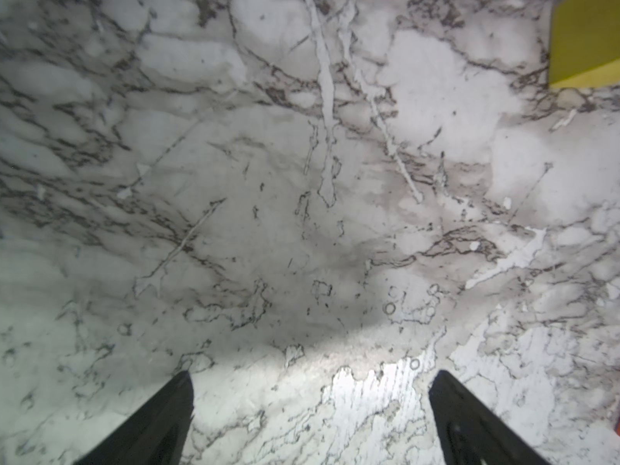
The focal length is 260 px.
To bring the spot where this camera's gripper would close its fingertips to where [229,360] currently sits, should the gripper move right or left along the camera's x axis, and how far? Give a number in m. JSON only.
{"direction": "left", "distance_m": 0.032}

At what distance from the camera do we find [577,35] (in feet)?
0.341

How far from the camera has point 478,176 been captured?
0.115 meters

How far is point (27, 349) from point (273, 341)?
0.086 meters

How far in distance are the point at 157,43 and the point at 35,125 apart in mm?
45

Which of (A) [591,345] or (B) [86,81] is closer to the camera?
(B) [86,81]

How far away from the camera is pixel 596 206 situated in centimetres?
13.0

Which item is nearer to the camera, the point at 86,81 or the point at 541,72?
the point at 86,81

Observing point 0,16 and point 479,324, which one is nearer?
point 0,16

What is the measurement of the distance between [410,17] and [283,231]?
0.090 metres

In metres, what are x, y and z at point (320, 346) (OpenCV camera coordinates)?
(0.005, 0.046, 0.112)

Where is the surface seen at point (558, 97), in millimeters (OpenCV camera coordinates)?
(111, -57, 118)

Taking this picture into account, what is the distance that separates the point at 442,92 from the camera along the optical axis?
0.107 meters

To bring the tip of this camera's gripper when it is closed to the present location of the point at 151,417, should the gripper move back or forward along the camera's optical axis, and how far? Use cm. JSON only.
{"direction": "back", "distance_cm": 2.3}

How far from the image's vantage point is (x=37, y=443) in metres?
0.095

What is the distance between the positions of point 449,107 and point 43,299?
0.545 ft

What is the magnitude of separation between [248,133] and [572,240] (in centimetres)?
16.2

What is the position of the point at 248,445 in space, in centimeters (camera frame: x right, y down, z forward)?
(-2.7, 8.7, 11.1)

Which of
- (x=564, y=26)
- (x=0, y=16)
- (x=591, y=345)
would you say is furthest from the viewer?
(x=591, y=345)

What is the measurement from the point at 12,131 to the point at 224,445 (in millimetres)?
130

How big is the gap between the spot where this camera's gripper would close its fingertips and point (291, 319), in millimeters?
25

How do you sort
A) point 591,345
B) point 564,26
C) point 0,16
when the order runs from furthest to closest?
1. point 591,345
2. point 564,26
3. point 0,16

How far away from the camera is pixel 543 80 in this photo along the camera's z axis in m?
0.115

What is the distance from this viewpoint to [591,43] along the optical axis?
100 millimetres

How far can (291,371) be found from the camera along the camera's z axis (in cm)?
11.0

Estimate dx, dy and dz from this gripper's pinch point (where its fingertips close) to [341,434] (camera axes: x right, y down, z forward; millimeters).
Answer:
(15, 35, 27)

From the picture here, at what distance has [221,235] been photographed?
98 mm
